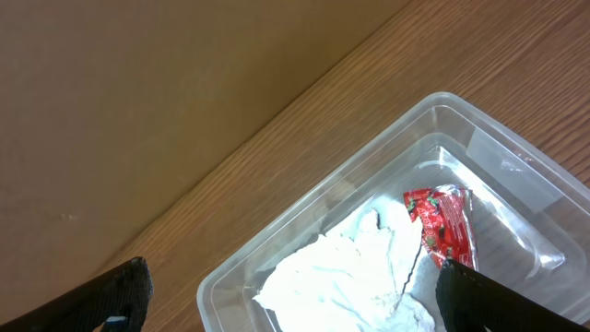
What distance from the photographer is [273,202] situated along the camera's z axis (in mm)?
423

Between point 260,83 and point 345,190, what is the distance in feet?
0.60

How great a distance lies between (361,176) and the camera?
1.111 feet

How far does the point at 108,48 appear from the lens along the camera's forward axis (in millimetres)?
281

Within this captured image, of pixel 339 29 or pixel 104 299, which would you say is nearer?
pixel 104 299

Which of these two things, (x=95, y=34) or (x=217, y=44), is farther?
(x=217, y=44)

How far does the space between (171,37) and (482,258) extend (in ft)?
1.26

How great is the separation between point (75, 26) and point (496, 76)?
441 mm

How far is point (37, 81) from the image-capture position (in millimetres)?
270

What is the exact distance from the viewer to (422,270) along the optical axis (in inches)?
12.22

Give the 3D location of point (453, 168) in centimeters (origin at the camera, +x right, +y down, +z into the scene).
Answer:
(18.1, 0.4, 33.5)

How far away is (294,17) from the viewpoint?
0.36 metres

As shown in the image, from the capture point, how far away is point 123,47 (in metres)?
0.29

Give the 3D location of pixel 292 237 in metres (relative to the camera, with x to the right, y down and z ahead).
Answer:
(0.000, 0.091, 0.375)

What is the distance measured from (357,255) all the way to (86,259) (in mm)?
448

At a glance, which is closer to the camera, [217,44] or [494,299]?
[494,299]

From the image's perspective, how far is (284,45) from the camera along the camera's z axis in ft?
1.25

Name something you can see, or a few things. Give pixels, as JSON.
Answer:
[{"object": "clear tub", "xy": [317, 203]}]
